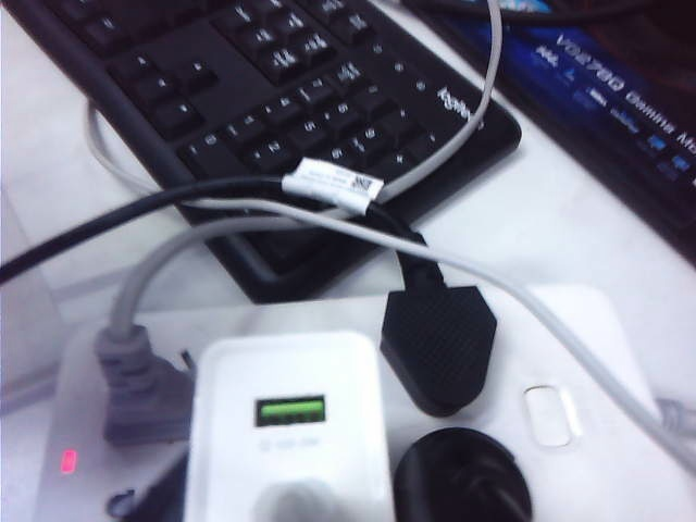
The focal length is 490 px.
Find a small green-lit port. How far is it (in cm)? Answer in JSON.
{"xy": [274, 412], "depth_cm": 8.3}
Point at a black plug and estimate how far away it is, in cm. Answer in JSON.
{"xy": [438, 328], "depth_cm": 14.6}
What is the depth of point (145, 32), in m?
0.24
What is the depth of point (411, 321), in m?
0.15
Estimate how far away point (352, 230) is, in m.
0.17
